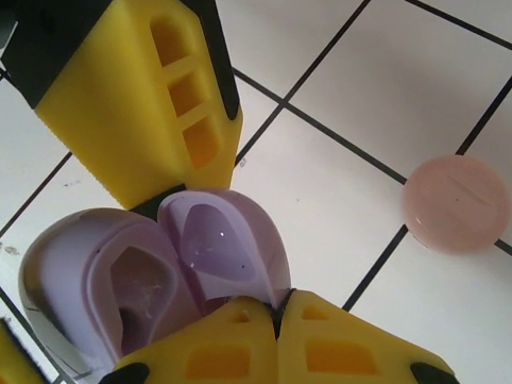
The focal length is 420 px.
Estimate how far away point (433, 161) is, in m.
0.209
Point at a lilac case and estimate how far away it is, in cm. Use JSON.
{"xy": [114, 280], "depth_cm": 7.7}
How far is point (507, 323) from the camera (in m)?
0.194
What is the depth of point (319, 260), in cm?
22.3
